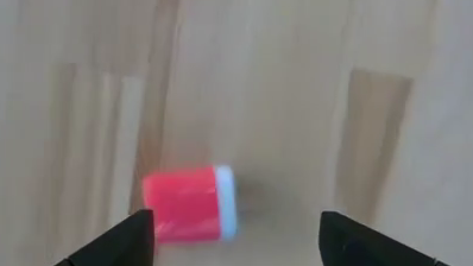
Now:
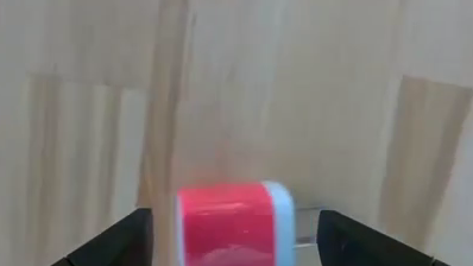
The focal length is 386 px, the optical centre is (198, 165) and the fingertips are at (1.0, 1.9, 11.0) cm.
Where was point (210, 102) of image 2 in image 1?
[193, 95]
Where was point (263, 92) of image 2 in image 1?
[236, 85]
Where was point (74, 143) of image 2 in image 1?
[85, 125]
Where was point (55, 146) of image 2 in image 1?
[70, 128]
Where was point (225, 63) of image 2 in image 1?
[206, 62]
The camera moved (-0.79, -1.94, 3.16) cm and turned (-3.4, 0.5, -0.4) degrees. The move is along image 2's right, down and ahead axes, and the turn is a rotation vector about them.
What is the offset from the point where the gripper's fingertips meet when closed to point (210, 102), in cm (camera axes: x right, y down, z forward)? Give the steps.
In image 1: (193, 95)
Lens distortion: small
Without the rotation = (193, 95) rotated by (3.4, -0.5, 0.4) degrees = (190, 71)
Disparity in y = 71 − 102 = -31 px
Pixels from centre = 71 − 165 = -94 px
Depth = (focal length × move down − pixels from centre × move ahead) ÷ disparity = (386 × (-1.94) − (-94) × 3.16) ÷ (-31) = (-748.84 − (-297.04)) ÷ (-31) = -451.8 ÷ (-31) = 14.6 cm
Right of the camera = (x − centre x) × depth ÷ focal length = (210 − 198) × 14.6 ÷ 386 = 0.5 cm
Down from the camera = (y − centre y) × depth ÷ focal length = (102 − 165) × 14.6 ÷ 386 = -2.4 cm
From the fingertips = (right, down, depth) − fingertips = (0.5, -2.4, 14.6) − (1.0, 1.9, 11.0) = (-0.5, -4.3, 3.6) cm
Between the fingers? no
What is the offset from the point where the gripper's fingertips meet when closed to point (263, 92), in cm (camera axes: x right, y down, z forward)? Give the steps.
In image 1: (236, 85)
Lens distortion: small
Without the rotation = (236, 85) rotated by (3.4, -0.5, 0.4) degrees = (234, 61)
Disparity in y = 61 − 92 = -31 px
Pixels from centre = 61 − 165 = -104 px
Depth = (focal length × move down − pixels from centre × move ahead) ÷ disparity = (386 × (-1.94) − (-104) × 3.16) ÷ (-31) = (-748.84 − (-328.64)) ÷ (-31) = -420.2 ÷ (-31) = 13.6 cm
Right of the camera = (x − centre x) × depth ÷ focal length = (263 − 198) × 13.6 ÷ 386 = 2.3 cm
Down from the camera = (y − centre y) × depth ÷ focal length = (92 − 165) × 13.6 ÷ 386 = -2.6 cm
From the fingertips = (right, down, depth) − fingertips = (2.3, -2.6, 13.6) − (1.0, 1.9, 11.0) = (1.3, -4.5, 2.6) cm
Between the fingers? no
